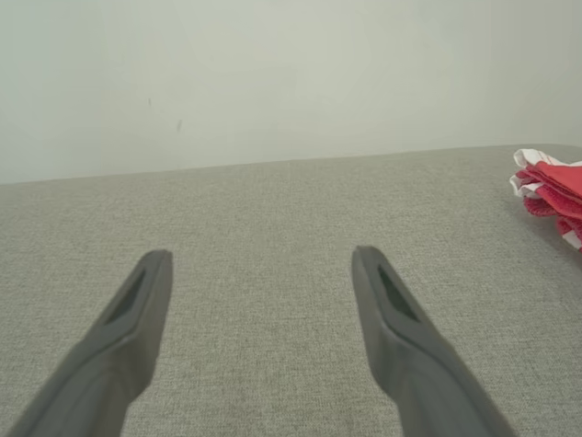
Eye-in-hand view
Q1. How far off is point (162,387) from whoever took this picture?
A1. ~217 millimetres

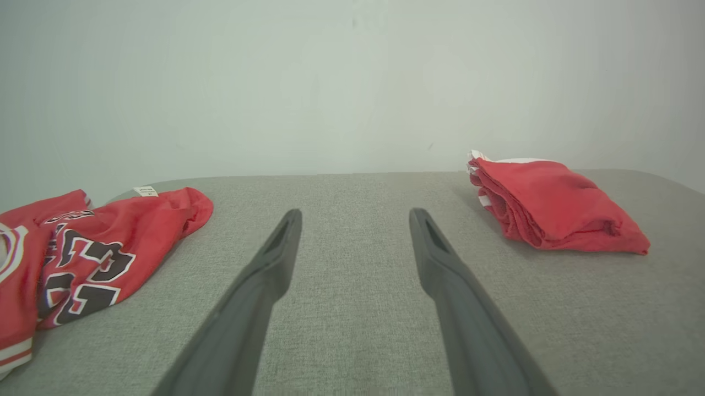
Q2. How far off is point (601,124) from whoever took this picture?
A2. ~637 millimetres

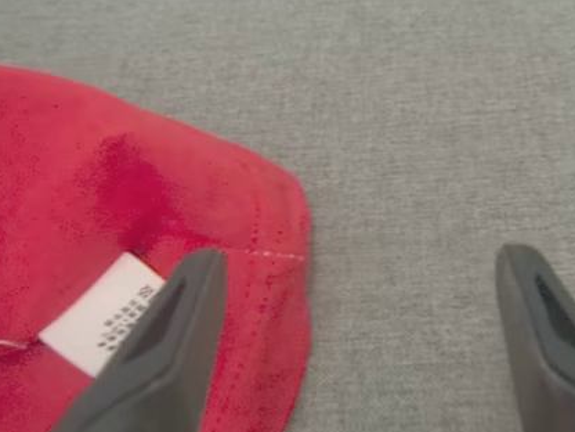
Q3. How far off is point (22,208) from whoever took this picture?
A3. ~162 millimetres

